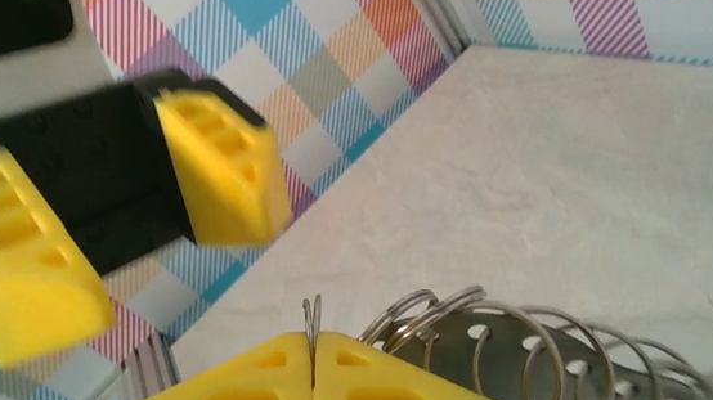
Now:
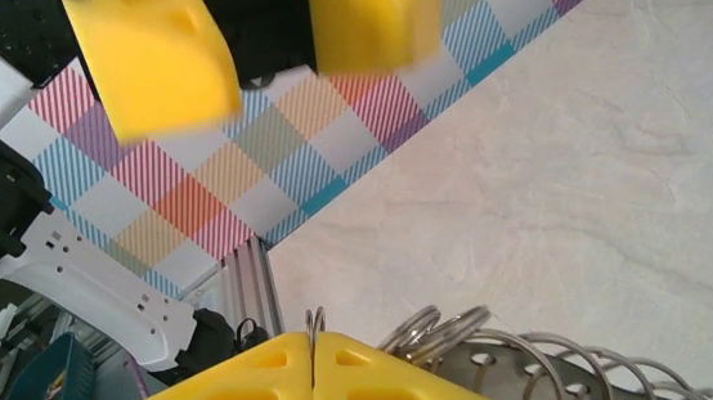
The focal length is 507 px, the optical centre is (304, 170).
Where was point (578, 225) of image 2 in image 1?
[455, 280]
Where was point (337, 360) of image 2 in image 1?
on the gripper
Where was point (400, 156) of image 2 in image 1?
[294, 234]
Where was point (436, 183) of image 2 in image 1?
[330, 256]
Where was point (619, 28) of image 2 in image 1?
[465, 105]
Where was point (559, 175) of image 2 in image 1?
[434, 236]
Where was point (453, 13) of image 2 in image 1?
[327, 99]
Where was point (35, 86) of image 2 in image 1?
moved
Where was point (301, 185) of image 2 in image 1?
[200, 273]
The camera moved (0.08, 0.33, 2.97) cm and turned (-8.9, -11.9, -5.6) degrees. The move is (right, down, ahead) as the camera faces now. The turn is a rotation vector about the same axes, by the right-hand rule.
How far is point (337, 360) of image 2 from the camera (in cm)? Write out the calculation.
Same point in image 1: it moves with the camera, so can't triangulate
Depth ≈ 8.0 cm
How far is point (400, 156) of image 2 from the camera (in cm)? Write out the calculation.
Same point in image 1: (294, 234)
Lens distortion: small
With the camera's turn undone = (294, 234) rotated by (8.9, 11.9, 5.6) degrees = (398, 159)
Disparity in y = 159 − 156 = 3 px, too small to triangulate
Depth ≈ 75.7 cm
